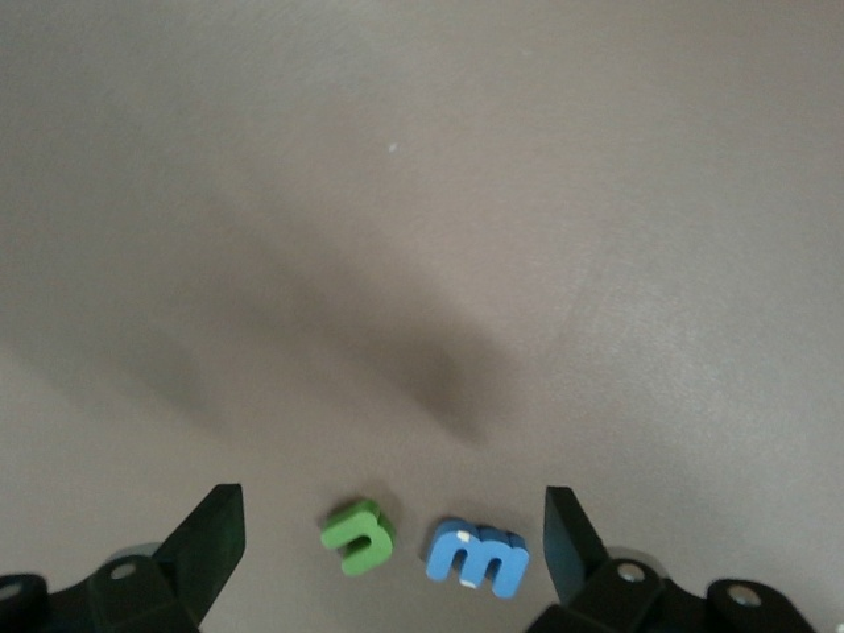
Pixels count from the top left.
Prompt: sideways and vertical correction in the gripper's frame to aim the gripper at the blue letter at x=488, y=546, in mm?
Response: Right: 34 mm, then down: 26 mm.

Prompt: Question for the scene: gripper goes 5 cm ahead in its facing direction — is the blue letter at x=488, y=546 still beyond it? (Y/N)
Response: N.

